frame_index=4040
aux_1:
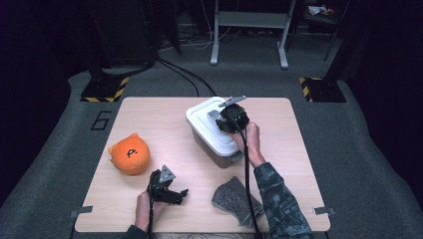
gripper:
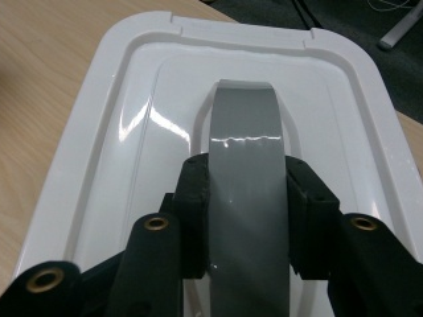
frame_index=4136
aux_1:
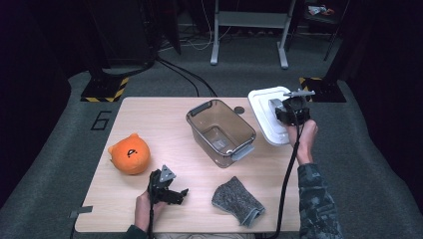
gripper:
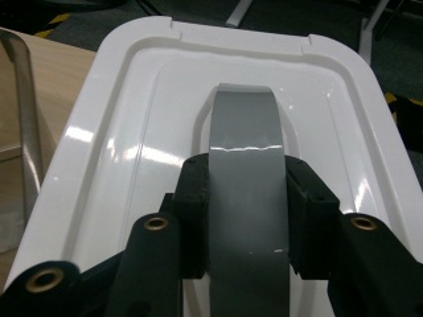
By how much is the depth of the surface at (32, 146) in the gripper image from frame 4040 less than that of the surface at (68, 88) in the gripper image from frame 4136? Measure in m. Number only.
0.101

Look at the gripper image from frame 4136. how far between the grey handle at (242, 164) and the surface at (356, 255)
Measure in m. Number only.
0.046

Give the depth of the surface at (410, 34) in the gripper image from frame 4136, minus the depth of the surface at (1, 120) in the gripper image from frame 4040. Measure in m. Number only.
1.474

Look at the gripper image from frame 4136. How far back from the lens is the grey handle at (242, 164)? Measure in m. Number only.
0.098

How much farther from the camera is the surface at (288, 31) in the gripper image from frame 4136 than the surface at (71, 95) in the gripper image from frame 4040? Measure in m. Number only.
1.329

